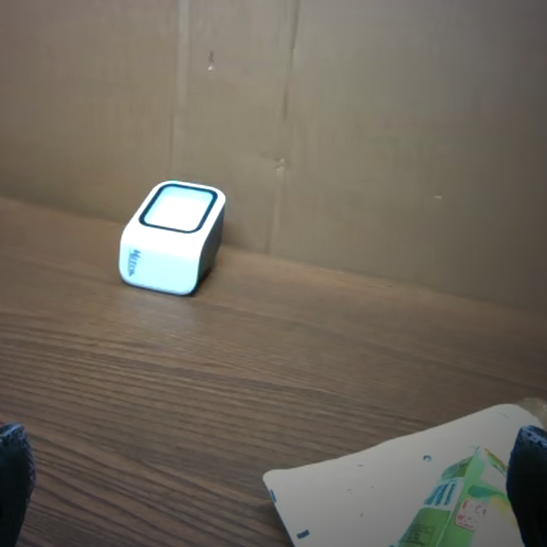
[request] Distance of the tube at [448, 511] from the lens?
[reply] I'd estimate 0.240 meters.
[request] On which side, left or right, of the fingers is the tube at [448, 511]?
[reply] right
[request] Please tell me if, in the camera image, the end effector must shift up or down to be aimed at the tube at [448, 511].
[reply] Should be down.
